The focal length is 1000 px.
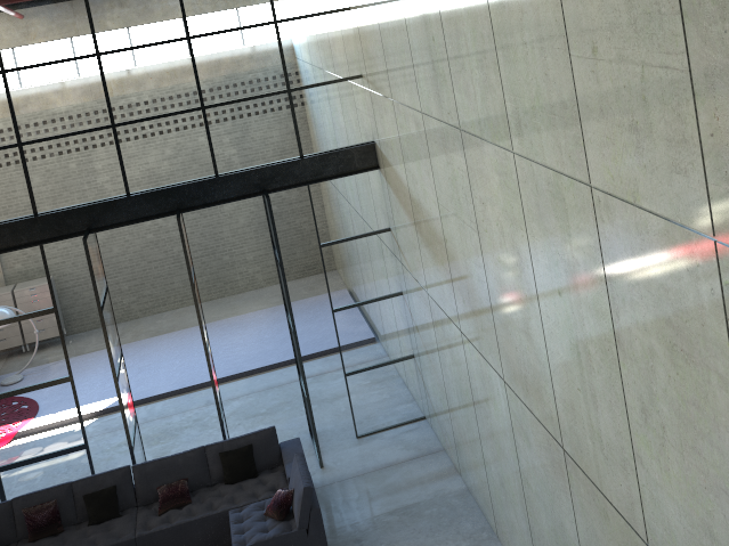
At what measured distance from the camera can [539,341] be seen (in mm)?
7669

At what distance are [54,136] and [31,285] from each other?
1832 millimetres

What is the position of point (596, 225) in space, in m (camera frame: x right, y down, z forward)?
(1.36, -0.27, 5.85)

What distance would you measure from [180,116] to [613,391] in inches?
304

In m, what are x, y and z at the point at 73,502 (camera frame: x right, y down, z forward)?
(-3.28, 2.53, 12.45)

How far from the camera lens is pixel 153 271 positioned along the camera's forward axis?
68.6 feet

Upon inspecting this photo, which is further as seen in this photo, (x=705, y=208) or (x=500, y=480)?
(x=500, y=480)

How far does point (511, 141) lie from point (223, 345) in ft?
39.0

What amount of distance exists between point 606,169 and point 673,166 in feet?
2.76

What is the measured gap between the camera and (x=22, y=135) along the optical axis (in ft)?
40.1

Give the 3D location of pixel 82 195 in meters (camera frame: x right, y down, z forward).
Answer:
(-3.41, -0.96, 12.52)

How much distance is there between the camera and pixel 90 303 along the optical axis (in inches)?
821

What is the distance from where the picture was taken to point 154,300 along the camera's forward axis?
829 inches

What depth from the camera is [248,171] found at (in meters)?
12.7

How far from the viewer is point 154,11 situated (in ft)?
39.7

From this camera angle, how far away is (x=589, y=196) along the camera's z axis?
583 cm

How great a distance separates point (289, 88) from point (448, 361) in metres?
3.97

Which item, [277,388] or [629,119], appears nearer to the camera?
[629,119]

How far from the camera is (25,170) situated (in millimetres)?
12305

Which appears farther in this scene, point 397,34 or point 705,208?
point 397,34

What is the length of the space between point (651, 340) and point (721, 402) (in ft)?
2.30

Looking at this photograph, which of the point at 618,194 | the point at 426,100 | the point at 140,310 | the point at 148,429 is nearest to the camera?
the point at 618,194

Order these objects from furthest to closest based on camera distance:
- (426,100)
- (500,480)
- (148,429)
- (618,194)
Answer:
(148,429)
(500,480)
(426,100)
(618,194)
